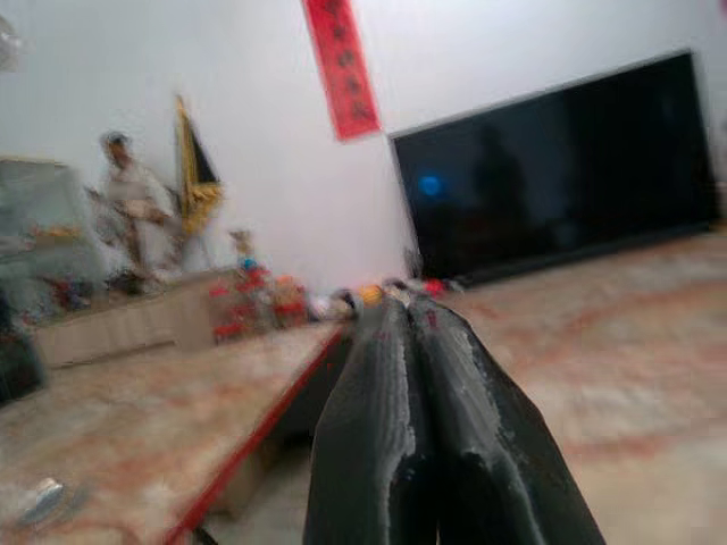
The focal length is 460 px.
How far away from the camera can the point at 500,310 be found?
0.837 meters

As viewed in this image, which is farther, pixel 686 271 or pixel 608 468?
pixel 686 271

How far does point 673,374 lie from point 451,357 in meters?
0.478

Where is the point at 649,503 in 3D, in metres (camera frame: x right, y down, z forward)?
(0.186, 0.154, 0.297)

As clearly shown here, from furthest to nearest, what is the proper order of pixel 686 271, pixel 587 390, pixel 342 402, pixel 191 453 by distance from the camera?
pixel 686 271 > pixel 191 453 > pixel 587 390 > pixel 342 402

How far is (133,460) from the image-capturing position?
60.1 cm

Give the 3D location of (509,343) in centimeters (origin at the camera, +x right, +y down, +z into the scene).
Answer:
(20.9, 11.0, 65.4)

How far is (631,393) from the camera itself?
1.414 ft

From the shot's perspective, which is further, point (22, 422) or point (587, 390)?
point (22, 422)

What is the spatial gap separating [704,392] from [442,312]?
43.6 centimetres

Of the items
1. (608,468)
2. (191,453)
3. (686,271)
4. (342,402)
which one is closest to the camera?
(342,402)

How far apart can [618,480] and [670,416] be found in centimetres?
9.8

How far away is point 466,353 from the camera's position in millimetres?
74

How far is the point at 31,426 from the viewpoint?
909 millimetres

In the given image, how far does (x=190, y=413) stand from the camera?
0.731 metres

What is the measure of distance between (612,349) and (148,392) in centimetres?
84.8

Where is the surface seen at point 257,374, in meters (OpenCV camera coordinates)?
(-0.197, 0.202, 0.862)

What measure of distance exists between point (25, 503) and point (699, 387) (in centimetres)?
74.5

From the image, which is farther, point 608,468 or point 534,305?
point 534,305

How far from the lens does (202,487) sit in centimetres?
48.7

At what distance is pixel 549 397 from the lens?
0.466m

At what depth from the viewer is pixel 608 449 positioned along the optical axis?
360 mm
